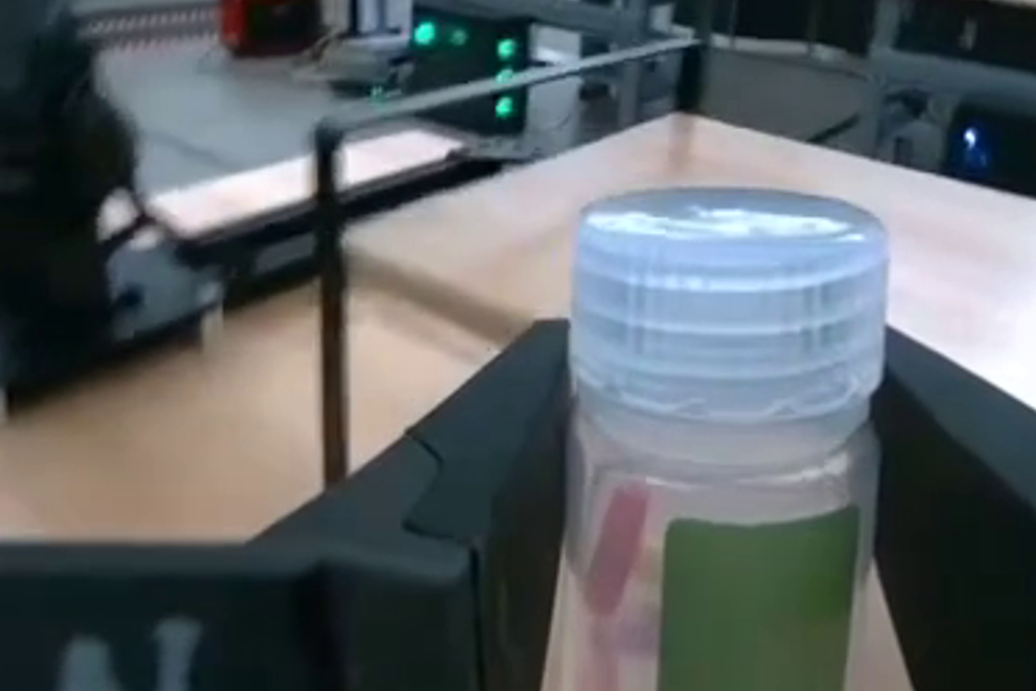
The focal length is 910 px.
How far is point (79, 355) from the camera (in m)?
0.419
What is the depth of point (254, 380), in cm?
45.6
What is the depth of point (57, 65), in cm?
38.5
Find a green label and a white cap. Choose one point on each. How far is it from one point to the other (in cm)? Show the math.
Green label: pixel (756, 578), depth ≈ 8.5 cm
White cap: pixel (731, 280), depth ≈ 8.3 cm
Gap across the image ≈ 2.8 cm
Depth gap = 8.5 − 8.3 = 0.2 cm
Total distance = √(gap across the image² + depth gap²) = √(2.8² + 0.2²) = 2.8 cm
